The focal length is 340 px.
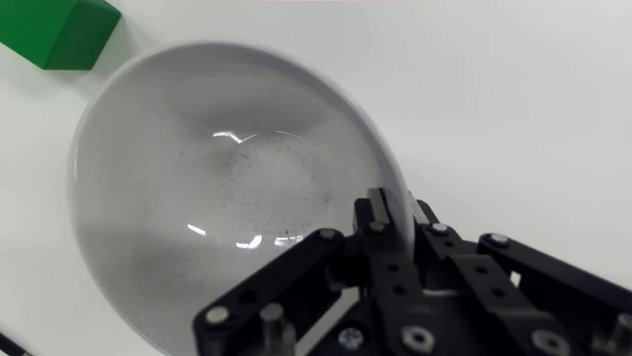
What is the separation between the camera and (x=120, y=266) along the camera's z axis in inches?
7.16

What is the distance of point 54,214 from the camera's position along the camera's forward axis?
29.7 centimetres

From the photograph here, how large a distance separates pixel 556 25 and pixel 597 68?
53mm

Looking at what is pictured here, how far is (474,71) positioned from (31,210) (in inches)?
15.48

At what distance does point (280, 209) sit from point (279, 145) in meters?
0.04

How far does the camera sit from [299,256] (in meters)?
0.11

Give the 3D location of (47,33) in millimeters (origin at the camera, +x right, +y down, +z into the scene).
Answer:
(-158, -86, 203)

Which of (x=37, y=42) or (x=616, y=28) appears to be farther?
(x=616, y=28)

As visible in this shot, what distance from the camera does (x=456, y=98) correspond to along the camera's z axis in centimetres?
28.0

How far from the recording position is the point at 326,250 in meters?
0.11

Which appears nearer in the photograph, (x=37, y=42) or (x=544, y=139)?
(x=37, y=42)

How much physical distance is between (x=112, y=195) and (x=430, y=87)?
0.789 feet

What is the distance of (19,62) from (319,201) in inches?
9.93

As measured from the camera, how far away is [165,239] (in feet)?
0.67

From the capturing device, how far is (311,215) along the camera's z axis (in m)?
0.22

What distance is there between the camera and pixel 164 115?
0.599ft

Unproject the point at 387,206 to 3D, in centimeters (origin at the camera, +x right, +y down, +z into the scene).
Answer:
(3.4, 1.3, 14.9)

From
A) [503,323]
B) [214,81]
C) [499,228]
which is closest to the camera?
[503,323]

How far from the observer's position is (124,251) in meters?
0.19

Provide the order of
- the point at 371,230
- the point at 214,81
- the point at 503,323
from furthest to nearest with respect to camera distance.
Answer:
the point at 214,81
the point at 371,230
the point at 503,323

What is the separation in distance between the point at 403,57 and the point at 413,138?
0.07 m

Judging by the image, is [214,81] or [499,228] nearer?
[214,81]

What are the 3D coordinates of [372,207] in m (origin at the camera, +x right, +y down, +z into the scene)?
(0.026, 0.013, 0.146)
